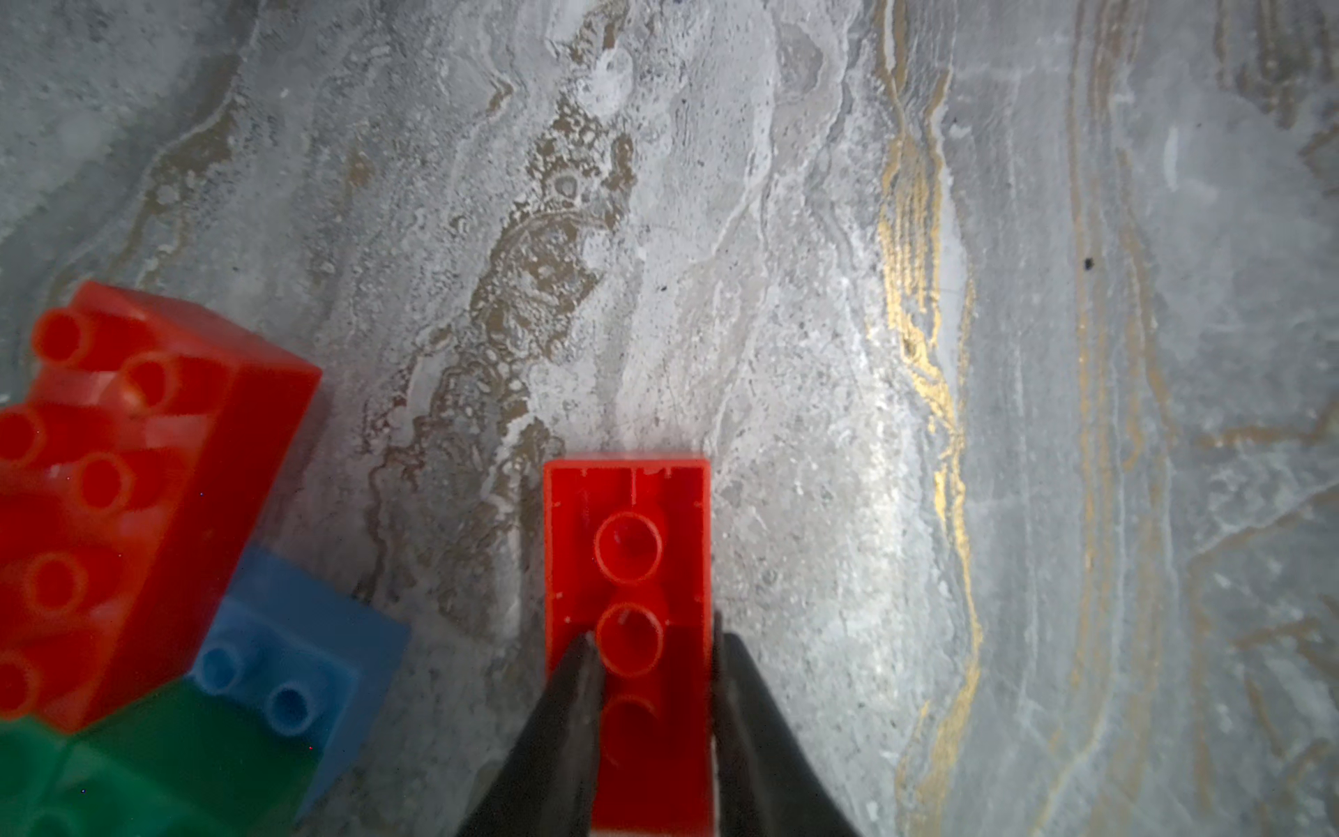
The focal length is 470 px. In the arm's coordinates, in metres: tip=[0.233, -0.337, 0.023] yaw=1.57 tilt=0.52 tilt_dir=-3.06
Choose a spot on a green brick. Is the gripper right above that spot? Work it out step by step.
Green brick: at (178, 768)
Spot straight below the gripper: (659, 661)
Gap right in the picture ≈ -0.080 m
Gap up in the picture ≈ -0.008 m
Picture right, in the arm's axes = (cos(yaw), sin(yaw)) = (cos(1.57), sin(1.57)) = (0.001, 1.000)
Picture up, in the arm's axes = (-sin(yaw), cos(yaw)) = (-1.000, 0.001)
Move = gap right * picture right + gap up * picture up = -0.080 * (0.001, 1.000) + (-0.008) * (-1.000, 0.001) = (0.008, -0.080) m
Target = tip + move = (0.233, -0.337) + (0.008, -0.080) = (0.241, -0.417) m
Distance to move = sqrt(0.008^2 + (-0.080)^2) = 0.080 m
Lined up (within 0.02 m)? 0.080 >= 0.02, so no
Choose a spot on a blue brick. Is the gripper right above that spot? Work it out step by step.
Blue brick: at (300, 652)
Spot straight below the gripper: (659, 661)
Gap right in the picture ≈ -0.072 m
Gap up in the picture ≈ 0.003 m
Picture right, in the arm's axes = (cos(yaw), sin(yaw)) = (cos(1.57), sin(1.57)) = (0.001, 1.000)
Picture up, in the arm's axes = (-sin(yaw), cos(yaw)) = (-1.000, 0.001)
Move = gap right * picture right + gap up * picture up = -0.072 * (0.001, 1.000) + 0.003 * (-1.000, 0.001) = (-0.003, -0.072) m
Target = tip + move = (0.233, -0.337) + (-0.003, -0.072) = (0.230, -0.409) m
Distance to move = sqrt((-0.003)^2 + (-0.072)^2) = 0.072 m
Lined up (within 0.02 m)? 0.072 >= 0.02, so no
